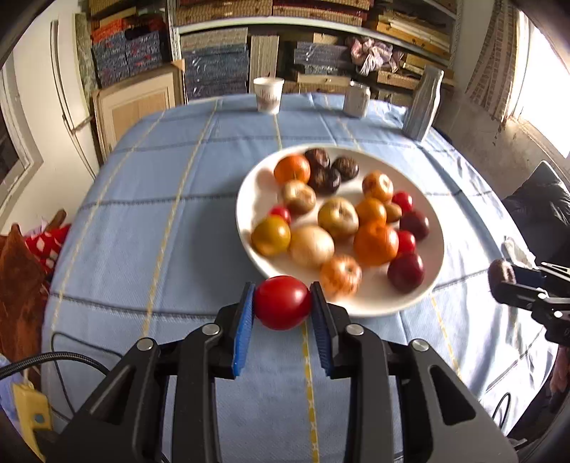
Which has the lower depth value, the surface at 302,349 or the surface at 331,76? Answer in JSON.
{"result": "surface at 302,349"}

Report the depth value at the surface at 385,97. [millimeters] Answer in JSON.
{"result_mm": 1132}

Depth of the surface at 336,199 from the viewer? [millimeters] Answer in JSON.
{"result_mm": 227}

